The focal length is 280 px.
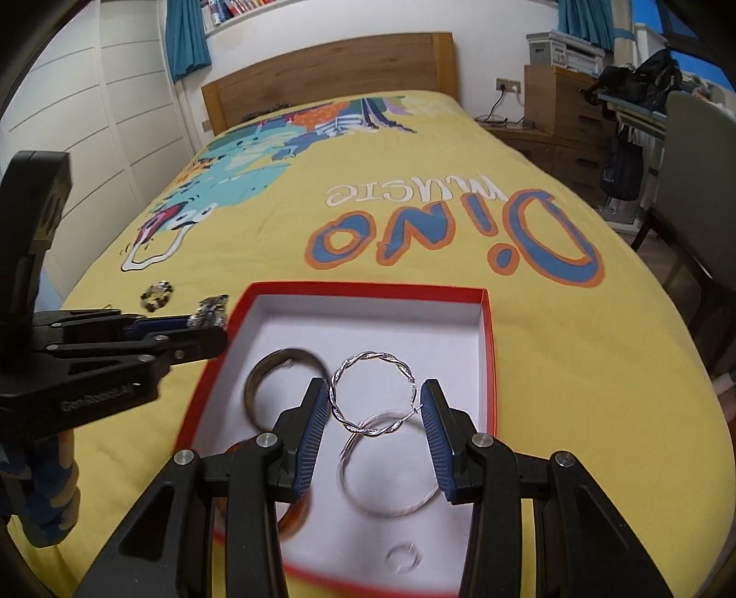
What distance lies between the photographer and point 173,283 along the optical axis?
0.338 meters

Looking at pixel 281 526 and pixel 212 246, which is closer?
pixel 281 526

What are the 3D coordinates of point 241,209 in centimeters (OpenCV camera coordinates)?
(-24.7, -19.4, 46.3)

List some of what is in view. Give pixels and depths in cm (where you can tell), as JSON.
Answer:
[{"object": "twisted hoop", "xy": [374, 399]}, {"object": "red box", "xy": [489, 350], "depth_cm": 17.3}]

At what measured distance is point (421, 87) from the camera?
47.78 inches

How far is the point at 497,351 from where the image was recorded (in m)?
0.200

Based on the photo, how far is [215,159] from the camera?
1.016m

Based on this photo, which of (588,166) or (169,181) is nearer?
(588,166)

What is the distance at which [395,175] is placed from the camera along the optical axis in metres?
0.470

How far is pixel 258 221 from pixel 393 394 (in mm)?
353

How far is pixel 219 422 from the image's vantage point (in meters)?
0.193

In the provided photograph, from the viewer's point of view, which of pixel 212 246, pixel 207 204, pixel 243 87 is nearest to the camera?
pixel 212 246

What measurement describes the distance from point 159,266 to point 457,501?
0.533 metres

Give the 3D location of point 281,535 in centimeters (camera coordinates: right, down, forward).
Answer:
(-6.0, 14.3, 13.4)

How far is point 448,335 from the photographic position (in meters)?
0.221

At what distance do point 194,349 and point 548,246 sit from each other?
0.342m

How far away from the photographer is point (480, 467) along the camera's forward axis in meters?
0.066

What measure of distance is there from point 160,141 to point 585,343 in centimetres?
212.6
